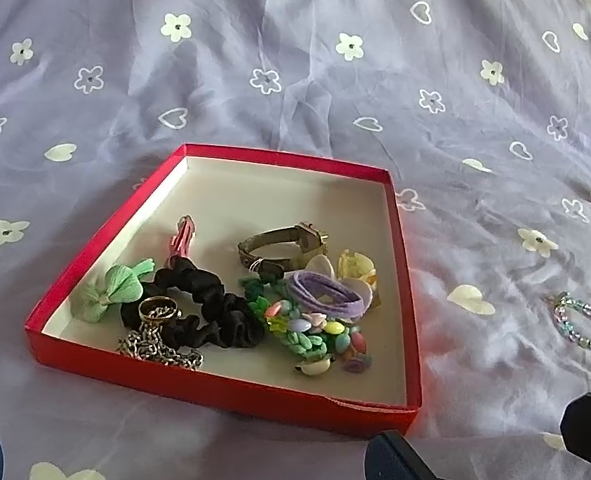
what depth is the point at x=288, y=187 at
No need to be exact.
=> Roughly 0.43m.
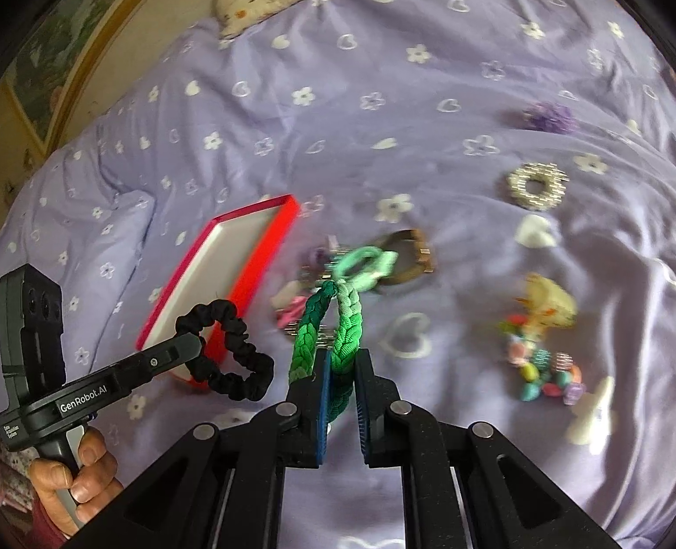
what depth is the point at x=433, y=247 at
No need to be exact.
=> Roughly 0.22m.
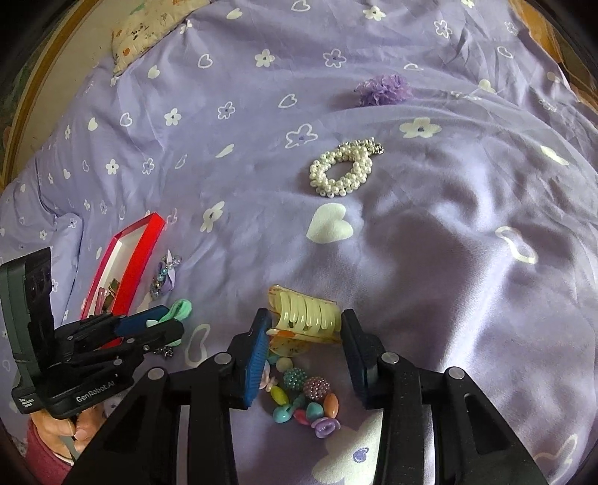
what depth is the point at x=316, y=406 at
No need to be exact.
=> Roughly 0.09m.
